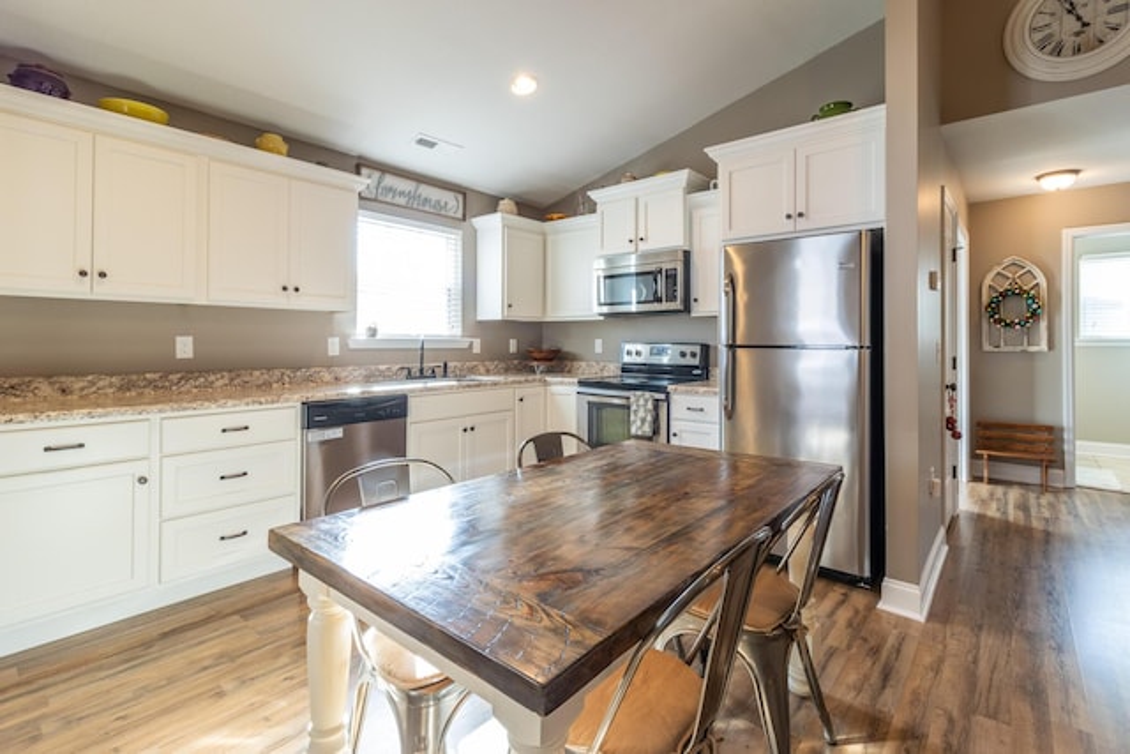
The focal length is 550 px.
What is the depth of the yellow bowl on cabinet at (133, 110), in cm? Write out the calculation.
Endpoints: (98, 100), (170, 119)
Real size ≈ 33.3 cm
Size in pixels = √((170 - 98)² + (119 - 100)²) = 74 px
Distance = focal length × real size / size in pixels = 550 × 33.3 / 74 = 247.5 cm
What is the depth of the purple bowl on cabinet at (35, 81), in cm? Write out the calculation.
Endpoints: (7, 75), (71, 92)
Real size ≈ 27.0 cm
Size in pixels = √((71 - 7)² + (92 - 75)²) = 66 px
Distance = focal length × real size / size in pixels = 550 × 27.0 / 66 = 225.0 cm
